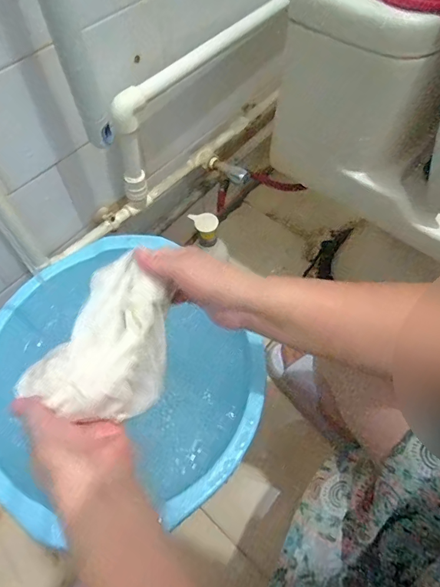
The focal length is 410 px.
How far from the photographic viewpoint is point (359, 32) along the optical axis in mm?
415

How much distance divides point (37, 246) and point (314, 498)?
1.616 feet

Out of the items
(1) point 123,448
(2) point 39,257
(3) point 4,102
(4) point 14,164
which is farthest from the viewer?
(2) point 39,257

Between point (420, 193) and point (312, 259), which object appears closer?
point (420, 193)

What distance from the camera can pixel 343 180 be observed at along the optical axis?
586 mm

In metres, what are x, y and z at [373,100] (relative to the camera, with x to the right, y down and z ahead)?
(0.197, -0.248, 0.493)

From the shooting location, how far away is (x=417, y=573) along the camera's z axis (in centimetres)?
40.4

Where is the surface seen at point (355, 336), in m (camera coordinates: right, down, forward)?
(0.115, 0.033, 0.358)

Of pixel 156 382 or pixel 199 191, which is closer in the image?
pixel 156 382

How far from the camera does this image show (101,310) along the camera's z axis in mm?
385

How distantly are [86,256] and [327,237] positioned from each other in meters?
0.662

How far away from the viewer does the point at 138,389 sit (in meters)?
0.390

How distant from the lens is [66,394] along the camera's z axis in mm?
359

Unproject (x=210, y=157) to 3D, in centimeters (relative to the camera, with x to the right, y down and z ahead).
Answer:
(-1.9, -26.8, 75.8)

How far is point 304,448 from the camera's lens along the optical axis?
0.840m

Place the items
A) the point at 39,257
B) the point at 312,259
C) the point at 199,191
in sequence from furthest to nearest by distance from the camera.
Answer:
the point at 312,259 > the point at 199,191 > the point at 39,257

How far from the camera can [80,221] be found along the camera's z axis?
0.656m

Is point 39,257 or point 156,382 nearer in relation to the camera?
point 156,382

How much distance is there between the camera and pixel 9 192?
1.665ft

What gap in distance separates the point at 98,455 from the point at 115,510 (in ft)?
0.128

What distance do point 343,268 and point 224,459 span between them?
28.92 inches

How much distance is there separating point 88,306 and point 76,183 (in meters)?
0.300

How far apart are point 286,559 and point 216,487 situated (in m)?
0.131
